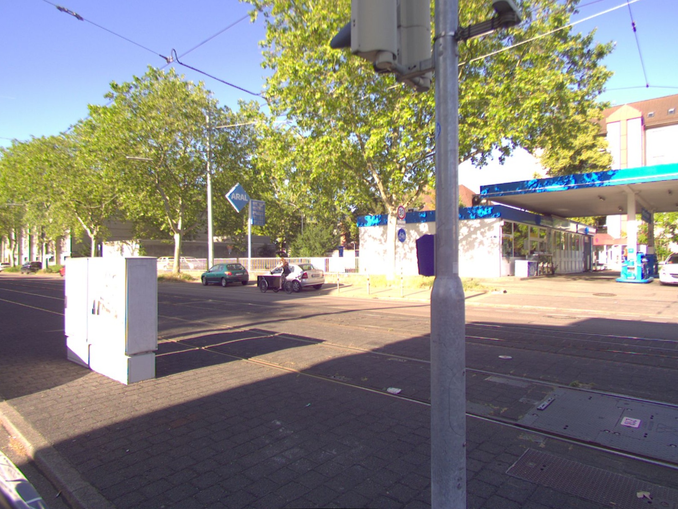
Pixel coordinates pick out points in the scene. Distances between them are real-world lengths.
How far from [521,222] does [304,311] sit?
18.5 meters

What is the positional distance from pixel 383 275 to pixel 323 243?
972cm

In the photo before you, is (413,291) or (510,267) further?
(510,267)

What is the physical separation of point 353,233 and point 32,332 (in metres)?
52.2

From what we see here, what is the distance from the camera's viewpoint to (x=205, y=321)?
31.2 feet

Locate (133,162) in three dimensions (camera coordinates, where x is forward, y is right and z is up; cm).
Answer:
(2957, -1447, 627)

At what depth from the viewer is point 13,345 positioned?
6.91 m

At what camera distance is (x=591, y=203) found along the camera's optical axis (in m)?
26.1

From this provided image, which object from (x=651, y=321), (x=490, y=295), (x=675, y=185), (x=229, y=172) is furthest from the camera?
(x=229, y=172)

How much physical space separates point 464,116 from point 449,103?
119 millimetres

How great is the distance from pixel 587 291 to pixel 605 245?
121 ft

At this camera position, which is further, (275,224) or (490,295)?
(275,224)

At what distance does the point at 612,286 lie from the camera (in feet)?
61.9

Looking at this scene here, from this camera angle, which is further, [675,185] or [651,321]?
[675,185]

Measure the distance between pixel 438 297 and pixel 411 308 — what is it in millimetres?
4263

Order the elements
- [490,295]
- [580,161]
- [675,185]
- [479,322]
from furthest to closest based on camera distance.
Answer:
[580,161], [675,185], [490,295], [479,322]

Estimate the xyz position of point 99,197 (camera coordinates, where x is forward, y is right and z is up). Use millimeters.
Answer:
(34863, -19913, 4558)

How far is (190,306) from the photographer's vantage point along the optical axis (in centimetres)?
1293

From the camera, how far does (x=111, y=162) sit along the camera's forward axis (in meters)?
30.2

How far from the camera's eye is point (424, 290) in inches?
773

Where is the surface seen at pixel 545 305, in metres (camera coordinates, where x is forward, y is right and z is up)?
(14.17, 6.88, -1.65)

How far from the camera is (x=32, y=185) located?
125ft

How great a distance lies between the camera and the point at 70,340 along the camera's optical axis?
24.4 ft
